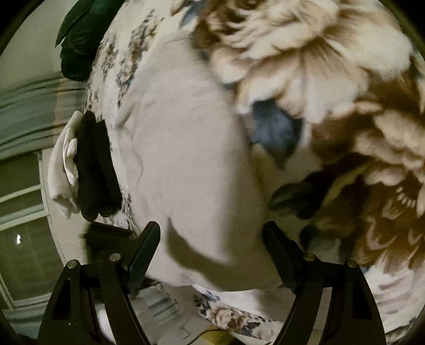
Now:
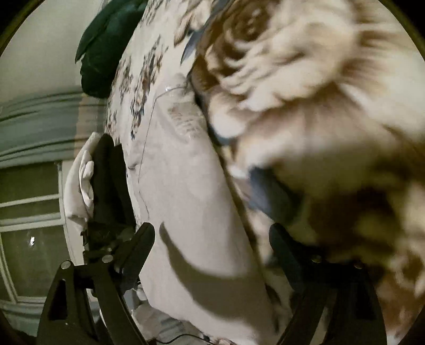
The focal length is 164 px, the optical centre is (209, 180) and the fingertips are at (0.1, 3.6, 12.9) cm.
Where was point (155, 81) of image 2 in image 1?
[149, 48]
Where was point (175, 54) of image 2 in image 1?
[173, 22]
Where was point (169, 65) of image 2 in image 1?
[166, 32]
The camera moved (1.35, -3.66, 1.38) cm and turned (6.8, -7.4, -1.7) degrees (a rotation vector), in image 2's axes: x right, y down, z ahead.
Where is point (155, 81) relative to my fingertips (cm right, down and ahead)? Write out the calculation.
Match in image 1: (149, 48)
Lens distortion: too large to triangulate
Estimated depth ≈ 24.0 cm
Right of the camera ≈ -9.5 cm
Down from the camera ≈ -17.6 cm
From the fingertips = (right, down, depth) − fingertips = (-9.5, -17.6, 24.0) − (0.1, 3.6, 12.9) = (-9.6, -21.2, 11.1) cm
Would closing now pinch that exact spot? no
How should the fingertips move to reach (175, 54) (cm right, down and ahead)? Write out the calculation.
Match in image 1: (173, 22)
Lens distortion: too large to triangulate
Estimated depth ≈ 17.3 cm
Right of the camera ≈ -4.6 cm
Down from the camera ≈ -17.5 cm
From the fingertips = (right, down, depth) − fingertips = (-4.6, -17.5, 17.3) − (0.1, 3.6, 12.9) = (-4.7, -21.1, 4.4) cm
Would closing now pinch that exact spot? no
